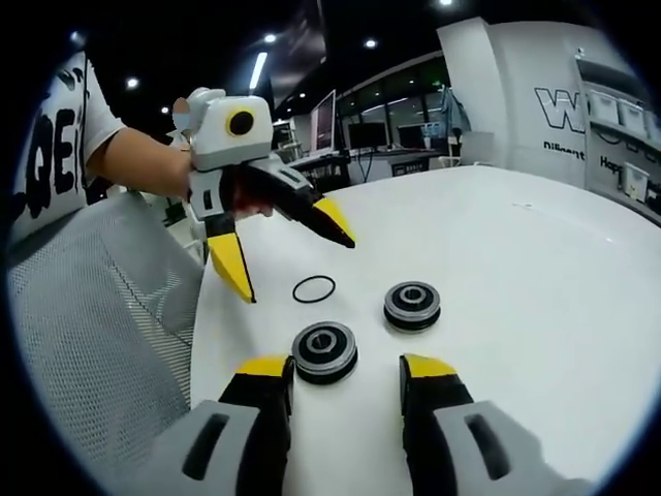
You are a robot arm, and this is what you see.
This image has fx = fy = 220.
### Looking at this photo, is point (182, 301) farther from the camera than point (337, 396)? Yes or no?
Yes

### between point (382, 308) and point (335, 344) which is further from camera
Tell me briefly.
Between point (382, 308) and point (335, 344), the greater distance from the camera belongs to point (382, 308).

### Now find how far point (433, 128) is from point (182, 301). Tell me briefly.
Point (182, 301) and point (433, 128) sit about 113.9 in from each other.

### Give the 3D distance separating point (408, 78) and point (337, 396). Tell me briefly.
The Euclidean distance from point (408, 78) to point (337, 396) measures 173.0 in.

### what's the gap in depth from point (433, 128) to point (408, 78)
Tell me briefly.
The depth of point (408, 78) exceeds that of point (433, 128) by 24.5 in.

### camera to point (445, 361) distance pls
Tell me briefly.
The depth of point (445, 361) is 4.6 in.

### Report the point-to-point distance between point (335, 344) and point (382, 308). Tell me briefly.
Taking depth into account, point (335, 344) and point (382, 308) are 2.5 in apart.

